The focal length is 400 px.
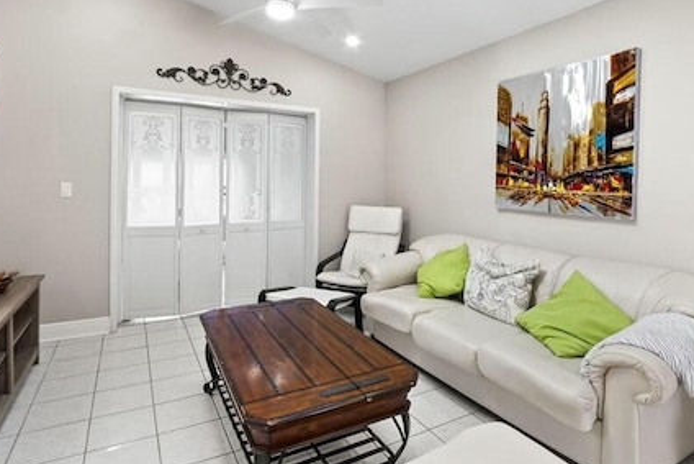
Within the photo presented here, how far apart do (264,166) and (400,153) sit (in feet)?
5.04

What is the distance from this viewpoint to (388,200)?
484 cm

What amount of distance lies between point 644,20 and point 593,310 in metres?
1.74

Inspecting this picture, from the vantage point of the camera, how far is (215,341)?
87.4 inches

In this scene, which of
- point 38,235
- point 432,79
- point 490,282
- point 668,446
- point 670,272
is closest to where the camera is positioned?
point 668,446

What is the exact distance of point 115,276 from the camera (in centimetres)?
361

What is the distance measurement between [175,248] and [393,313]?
2.34 meters

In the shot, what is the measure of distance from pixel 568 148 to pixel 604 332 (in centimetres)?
128

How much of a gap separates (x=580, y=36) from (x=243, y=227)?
134 inches

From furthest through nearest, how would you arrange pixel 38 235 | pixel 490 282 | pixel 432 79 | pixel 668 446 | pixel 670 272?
pixel 432 79 > pixel 38 235 > pixel 490 282 > pixel 670 272 > pixel 668 446

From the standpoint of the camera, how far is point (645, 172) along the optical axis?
2.41 meters

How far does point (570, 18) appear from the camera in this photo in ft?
8.90

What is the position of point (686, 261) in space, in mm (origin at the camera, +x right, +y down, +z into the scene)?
(1893, 153, 2292)

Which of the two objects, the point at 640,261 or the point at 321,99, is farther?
the point at 321,99

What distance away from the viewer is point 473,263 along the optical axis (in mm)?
2986

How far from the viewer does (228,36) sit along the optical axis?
153 inches

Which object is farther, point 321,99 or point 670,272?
point 321,99

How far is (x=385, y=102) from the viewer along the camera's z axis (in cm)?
478

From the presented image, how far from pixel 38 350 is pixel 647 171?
4269mm

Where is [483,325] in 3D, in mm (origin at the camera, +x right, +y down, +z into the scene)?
(836, 558, 2538)

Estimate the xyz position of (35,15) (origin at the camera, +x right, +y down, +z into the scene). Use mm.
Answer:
(-2507, -1746, 3110)

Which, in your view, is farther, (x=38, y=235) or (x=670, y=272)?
(x=38, y=235)

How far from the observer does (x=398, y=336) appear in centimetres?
306
